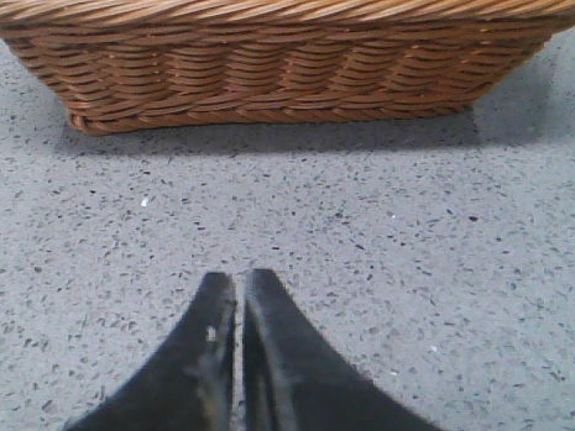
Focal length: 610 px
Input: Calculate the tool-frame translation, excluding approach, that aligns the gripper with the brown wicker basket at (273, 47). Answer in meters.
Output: It's 0.015 meters to the right and 0.037 meters up.
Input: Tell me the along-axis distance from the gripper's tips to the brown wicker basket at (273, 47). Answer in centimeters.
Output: Around 11.9 centimeters to go.
